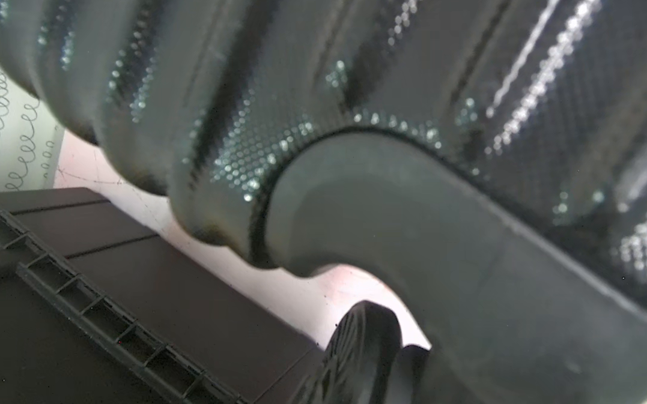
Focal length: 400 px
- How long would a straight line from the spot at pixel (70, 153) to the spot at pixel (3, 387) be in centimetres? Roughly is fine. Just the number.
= 28
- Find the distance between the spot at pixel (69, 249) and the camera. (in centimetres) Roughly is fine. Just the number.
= 36
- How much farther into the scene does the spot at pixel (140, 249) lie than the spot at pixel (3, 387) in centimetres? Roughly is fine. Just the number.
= 13
